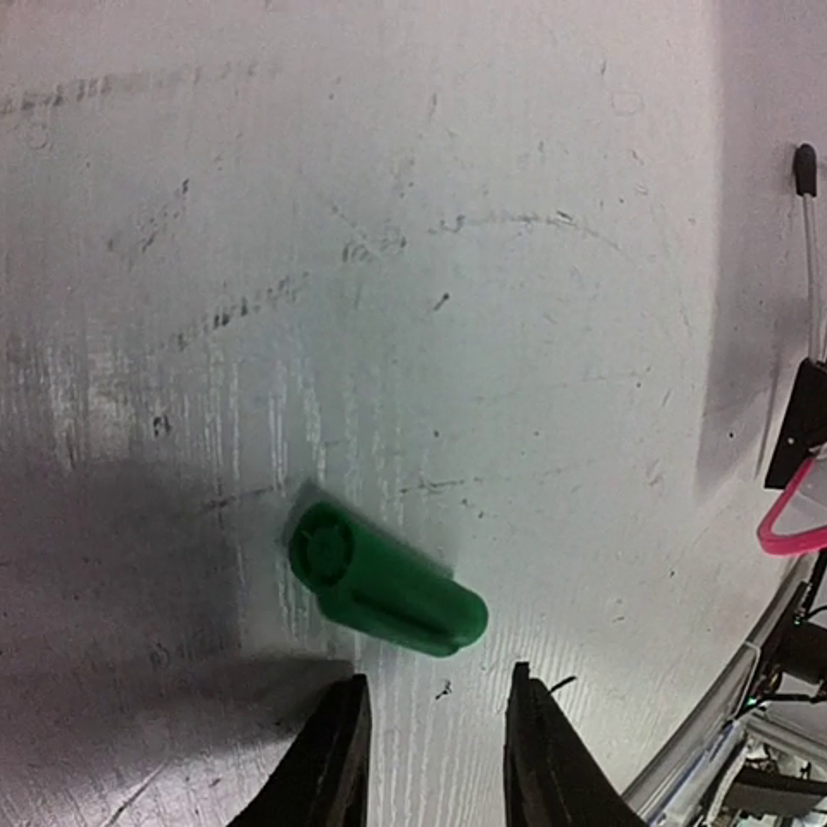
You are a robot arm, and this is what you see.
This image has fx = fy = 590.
### How far are the fingers' ends from the green marker cap at (386, 581), in inches? Tell me briefly.
1.1 inches, roughly.

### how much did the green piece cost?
can't tell from the photo

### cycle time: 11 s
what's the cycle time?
The cycle time is 11 s.

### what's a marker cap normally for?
keeping the marker tip from drying out

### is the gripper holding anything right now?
No, the jaws are open with nothing between them.

